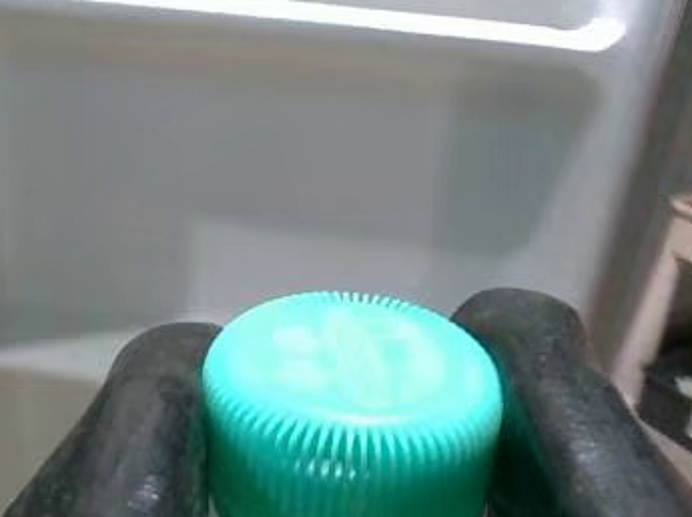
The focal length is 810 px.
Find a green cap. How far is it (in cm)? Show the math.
Position in the image: (350, 401)
Edge pixels: (209, 440), (494, 440)
Size in pixels = 494 - 209 = 285 px
Actual size ≈ 2.6 cm
Depth = focal length × actual size / size in pixels = 810 × 2.6 / 285 = 7.4 cm
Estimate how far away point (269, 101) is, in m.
0.443
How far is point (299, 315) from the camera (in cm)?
8.8
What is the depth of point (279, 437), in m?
0.072
